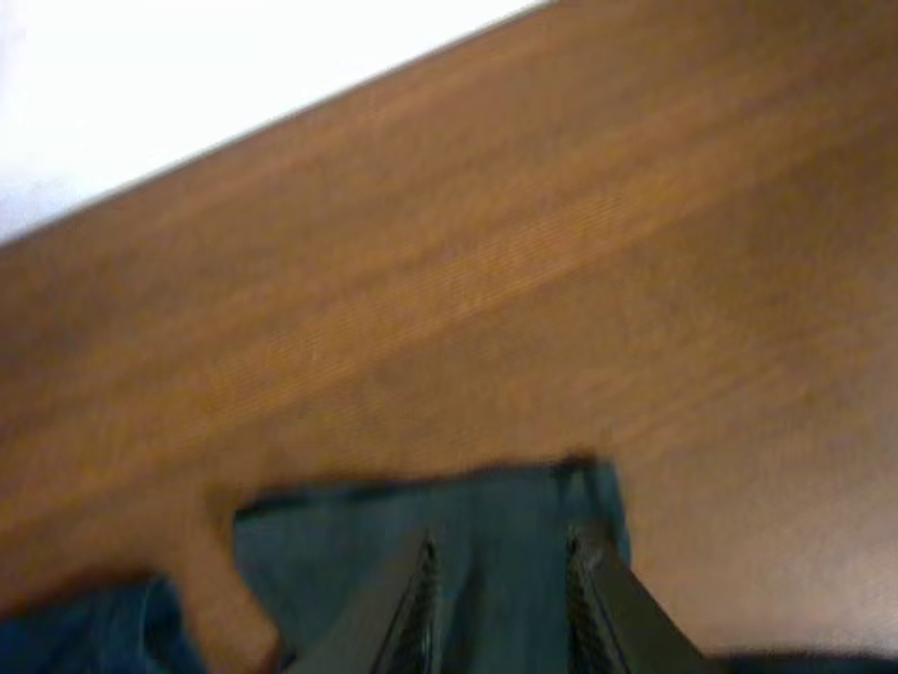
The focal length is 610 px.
Q1. What forward advance puts the fingertips level with the dark blue garment seen at (113,633)? Answer in a sentence.
A1. Ignoring sideways offset, the dark blue garment seen at (113,633) is ahead of the fingertips along the tool axis by 117 millimeters.

Q2. Which direction and how far sideways to align the fingertips with the dark blue garment seen at (113,633)? Answer in a sentence.
A2. Seen from the wrist camera, the dark blue garment seen at (113,633) is offset from the fingertips by 180 millimeters to the left.

